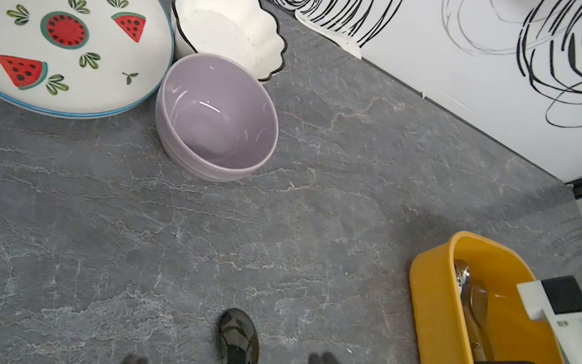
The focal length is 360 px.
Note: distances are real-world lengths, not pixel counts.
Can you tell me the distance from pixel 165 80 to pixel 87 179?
0.336 feet

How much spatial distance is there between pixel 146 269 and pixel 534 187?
75.4 centimetres

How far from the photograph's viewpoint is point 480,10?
0.585 meters

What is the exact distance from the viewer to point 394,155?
54.9 cm

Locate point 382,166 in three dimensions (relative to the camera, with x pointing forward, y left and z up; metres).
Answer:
(0.522, -0.121, 0.021)

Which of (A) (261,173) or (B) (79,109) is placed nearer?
(B) (79,109)

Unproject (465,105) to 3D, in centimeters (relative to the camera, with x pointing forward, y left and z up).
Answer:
(73.7, -31.9, 13.6)

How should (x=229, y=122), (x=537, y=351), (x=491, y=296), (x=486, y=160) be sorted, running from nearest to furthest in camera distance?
(x=229, y=122) < (x=537, y=351) < (x=491, y=296) < (x=486, y=160)

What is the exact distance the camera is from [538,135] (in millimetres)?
794

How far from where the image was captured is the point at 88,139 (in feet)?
0.940

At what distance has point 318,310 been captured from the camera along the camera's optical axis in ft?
1.210

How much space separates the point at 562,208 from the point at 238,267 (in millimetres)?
740

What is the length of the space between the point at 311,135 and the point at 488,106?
17.43 inches

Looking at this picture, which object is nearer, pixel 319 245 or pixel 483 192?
pixel 319 245

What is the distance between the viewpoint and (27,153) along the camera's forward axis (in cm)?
25.3

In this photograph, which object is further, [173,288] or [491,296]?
[491,296]

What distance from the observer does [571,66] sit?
669 millimetres

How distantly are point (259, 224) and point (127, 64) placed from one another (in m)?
0.200

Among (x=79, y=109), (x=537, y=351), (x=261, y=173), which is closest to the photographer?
(x=79, y=109)

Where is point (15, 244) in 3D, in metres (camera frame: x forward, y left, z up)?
(0.229, 0.200, -0.043)

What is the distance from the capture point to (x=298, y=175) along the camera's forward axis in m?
0.421

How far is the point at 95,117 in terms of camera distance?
0.278 meters

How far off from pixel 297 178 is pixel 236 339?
7.18 inches
